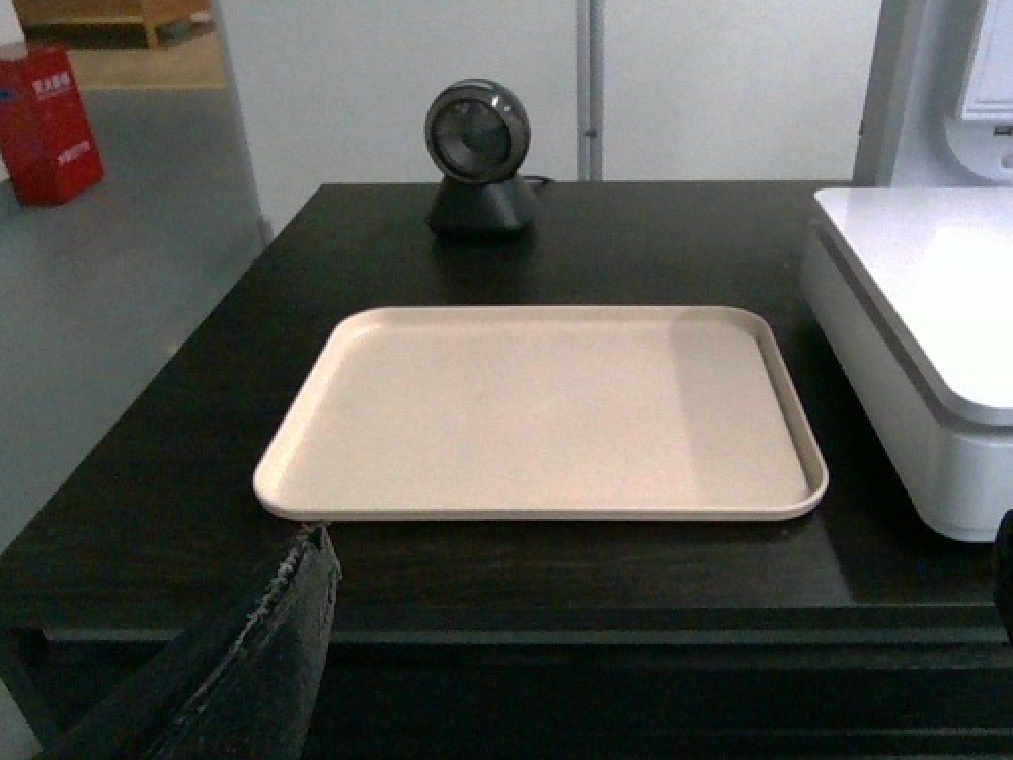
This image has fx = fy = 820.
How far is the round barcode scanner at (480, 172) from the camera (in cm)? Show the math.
Real size ≈ 13.4 cm
Edge pixels: (478, 79), (482, 237)
Size in the image = √((482 - 478)² + (237 - 79)²) = 158 px
Distance from the camera = focal length × real size / size in the image = 820 × 13.4 / 158 = 69.5 cm
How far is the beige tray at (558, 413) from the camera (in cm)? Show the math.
Real size ≈ 30.0 cm
Edge pixels: (288, 413), (801, 413)
Size in the image = 801 - 288 = 513 px
Distance from the camera = focal length × real size / size in the image = 820 × 30.0 / 513 = 48.0 cm
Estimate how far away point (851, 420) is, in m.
0.483
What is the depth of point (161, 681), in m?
0.072
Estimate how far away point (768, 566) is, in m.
0.385
